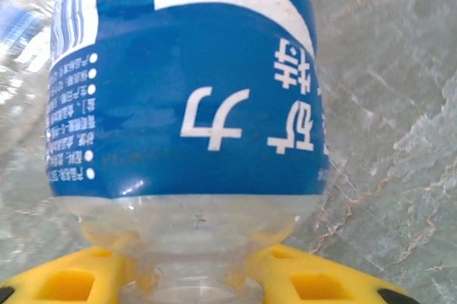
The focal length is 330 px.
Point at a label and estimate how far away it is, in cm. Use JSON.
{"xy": [184, 92], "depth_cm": 5.6}
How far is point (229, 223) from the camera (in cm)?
6.0
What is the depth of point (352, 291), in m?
0.063
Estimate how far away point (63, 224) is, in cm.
21.2
